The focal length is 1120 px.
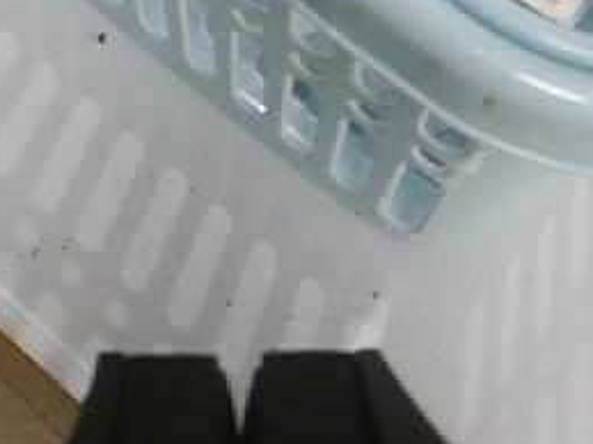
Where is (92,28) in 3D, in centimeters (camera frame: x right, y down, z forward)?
(-7.0, -6.6, 38.1)

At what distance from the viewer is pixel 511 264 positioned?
37.1cm

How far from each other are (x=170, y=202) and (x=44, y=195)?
0.134ft

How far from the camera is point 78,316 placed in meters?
0.351

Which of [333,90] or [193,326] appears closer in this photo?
[333,90]

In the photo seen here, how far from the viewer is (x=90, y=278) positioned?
13.98 inches

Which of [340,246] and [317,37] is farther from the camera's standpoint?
[340,246]

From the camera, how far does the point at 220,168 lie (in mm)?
370

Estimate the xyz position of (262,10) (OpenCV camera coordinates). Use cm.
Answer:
(-0.8, -5.0, 26.4)

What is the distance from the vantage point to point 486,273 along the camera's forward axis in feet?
1.210

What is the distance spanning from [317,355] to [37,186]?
0.264 meters

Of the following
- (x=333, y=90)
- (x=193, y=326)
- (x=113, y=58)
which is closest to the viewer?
(x=333, y=90)

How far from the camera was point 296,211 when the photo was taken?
369mm

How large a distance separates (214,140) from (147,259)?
0.151 ft

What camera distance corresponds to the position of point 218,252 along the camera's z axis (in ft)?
1.187

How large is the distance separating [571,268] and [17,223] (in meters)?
0.178

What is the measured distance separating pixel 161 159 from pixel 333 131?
8.4 cm

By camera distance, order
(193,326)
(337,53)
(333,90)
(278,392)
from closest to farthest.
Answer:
(278,392), (337,53), (333,90), (193,326)

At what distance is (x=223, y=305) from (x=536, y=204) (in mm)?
109

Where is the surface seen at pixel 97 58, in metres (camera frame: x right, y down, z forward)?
(-0.068, -0.056, 0.378)

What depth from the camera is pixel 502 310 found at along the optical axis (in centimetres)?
36.6

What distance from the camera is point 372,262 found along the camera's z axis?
0.366 m

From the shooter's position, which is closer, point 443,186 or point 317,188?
point 443,186
